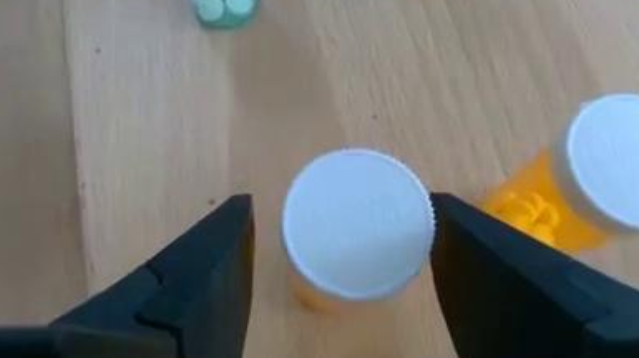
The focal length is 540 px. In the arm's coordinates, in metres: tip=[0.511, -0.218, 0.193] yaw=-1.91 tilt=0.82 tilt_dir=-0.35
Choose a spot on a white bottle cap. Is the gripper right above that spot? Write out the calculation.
White bottle cap: pixel (631, 158)
Spot straight below the gripper: (349, 214)
Gap right in the image ≈ 0.049 m
Gap up in the image ≈ 0.005 m
Image right, in the arm's axes = (cos(yaw), sin(yaw)) = (cos(-1.91), sin(-1.91)) = (-0.333, -0.943)
Image up, in the arm's axes = (-sin(yaw), cos(yaw)) = (0.943, -0.333)
Move = gap right × image right + gap up × image up = 0.049 × (-0.333, -0.943) + 0.005 × (0.943, -0.333) = (-0.012, -0.048) m
Target = tip + move = (0.511, -0.218) + (-0.012, -0.048) = (0.499, -0.266) m
Distance to move = √((-0.012)² + (-0.048)²) = 0.049 m
Lined up (within 0.02 m)? 0.049 ≥ 0.02, so no
